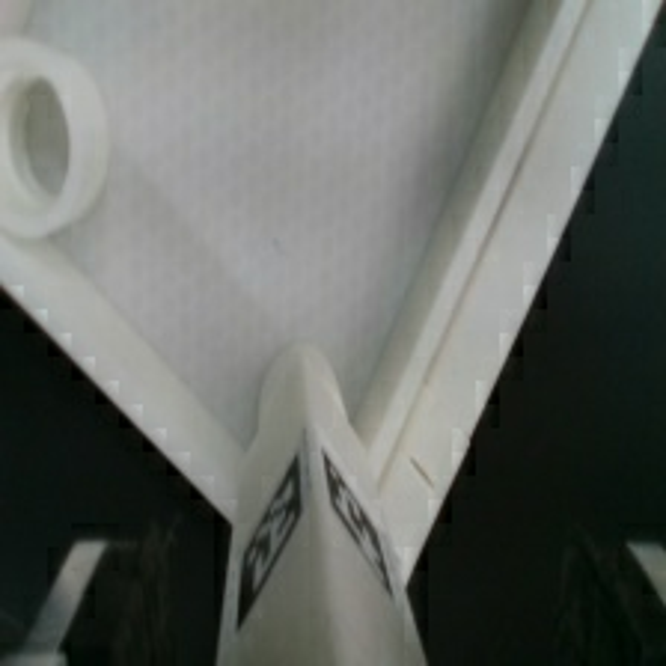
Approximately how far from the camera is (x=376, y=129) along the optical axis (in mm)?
178

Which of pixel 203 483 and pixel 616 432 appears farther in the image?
pixel 616 432

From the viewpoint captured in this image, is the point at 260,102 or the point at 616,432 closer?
the point at 260,102

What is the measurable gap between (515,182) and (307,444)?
93 millimetres

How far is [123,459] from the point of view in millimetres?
182

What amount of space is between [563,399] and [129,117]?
0.607 feet

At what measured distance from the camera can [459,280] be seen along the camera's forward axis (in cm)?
16.3

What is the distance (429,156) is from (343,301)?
46mm

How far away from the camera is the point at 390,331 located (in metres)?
0.19

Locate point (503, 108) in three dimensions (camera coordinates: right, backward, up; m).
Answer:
(0.060, -0.170, 0.044)

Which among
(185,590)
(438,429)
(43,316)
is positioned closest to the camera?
(43,316)

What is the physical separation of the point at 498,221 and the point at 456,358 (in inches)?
1.19

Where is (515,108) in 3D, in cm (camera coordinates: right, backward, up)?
(6.1, -16.2, 4.2)

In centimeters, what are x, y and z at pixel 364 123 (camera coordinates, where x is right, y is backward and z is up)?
(1.0, -17.7, 4.3)

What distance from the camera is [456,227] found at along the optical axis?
17.1cm

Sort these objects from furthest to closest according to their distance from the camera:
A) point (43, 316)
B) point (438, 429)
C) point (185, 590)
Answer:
point (185, 590), point (438, 429), point (43, 316)

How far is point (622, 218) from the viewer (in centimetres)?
19.7

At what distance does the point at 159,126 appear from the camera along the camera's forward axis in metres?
0.17

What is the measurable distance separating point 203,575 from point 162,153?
0.313 ft

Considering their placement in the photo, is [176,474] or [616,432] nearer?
[176,474]

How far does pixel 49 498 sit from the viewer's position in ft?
0.59

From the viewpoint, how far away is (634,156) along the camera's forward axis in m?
0.19

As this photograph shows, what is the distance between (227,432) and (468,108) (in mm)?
117
